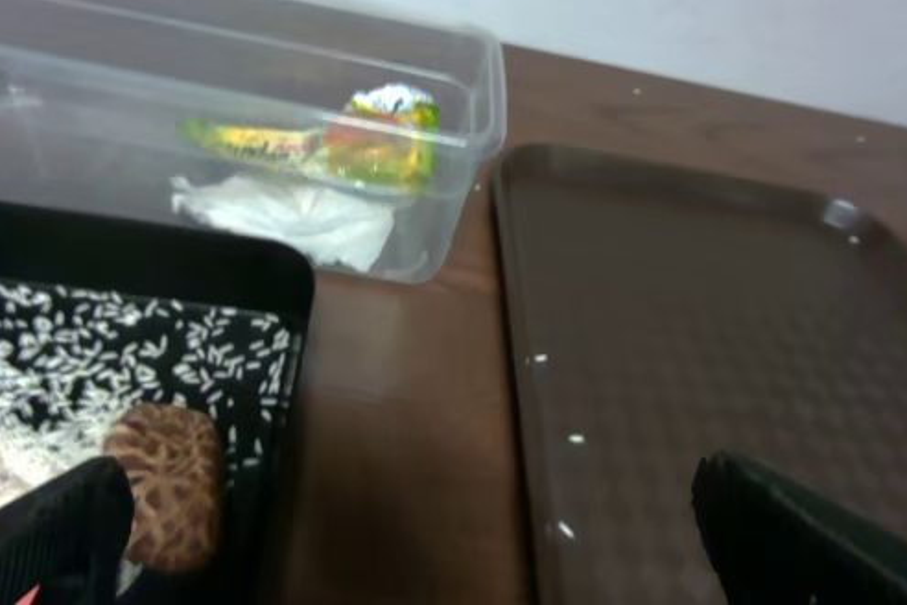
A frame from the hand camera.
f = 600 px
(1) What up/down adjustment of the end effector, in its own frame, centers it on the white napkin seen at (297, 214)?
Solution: 30 mm down
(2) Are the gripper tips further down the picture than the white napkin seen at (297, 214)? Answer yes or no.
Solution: yes
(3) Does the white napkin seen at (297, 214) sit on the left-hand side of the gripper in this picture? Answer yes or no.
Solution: yes
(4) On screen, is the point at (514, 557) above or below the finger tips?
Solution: below
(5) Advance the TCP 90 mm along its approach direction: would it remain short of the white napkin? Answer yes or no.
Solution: yes
